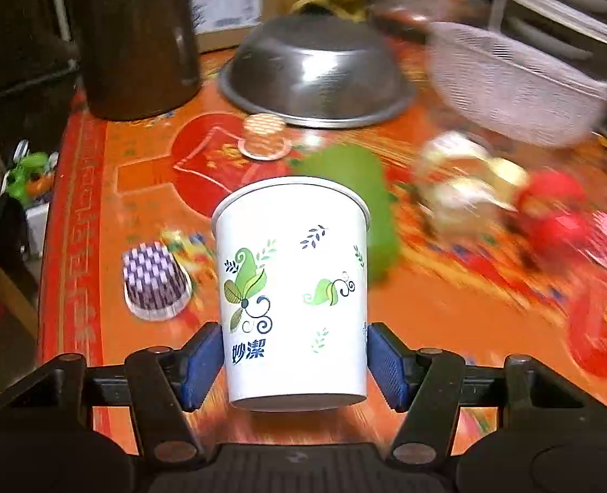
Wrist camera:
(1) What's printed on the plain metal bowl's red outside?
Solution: The bowl is silver, not red.
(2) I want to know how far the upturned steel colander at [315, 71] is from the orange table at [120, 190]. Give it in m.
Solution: The distance of the upturned steel colander at [315, 71] from the orange table at [120, 190] is about 0.244m.
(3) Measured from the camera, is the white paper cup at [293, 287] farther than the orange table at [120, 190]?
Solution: no
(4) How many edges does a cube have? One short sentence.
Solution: A cube has twelve edges.
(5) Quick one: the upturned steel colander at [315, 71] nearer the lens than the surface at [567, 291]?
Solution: no
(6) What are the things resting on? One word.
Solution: Table
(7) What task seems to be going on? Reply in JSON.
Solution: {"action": "grasping", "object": "white paper cup"}
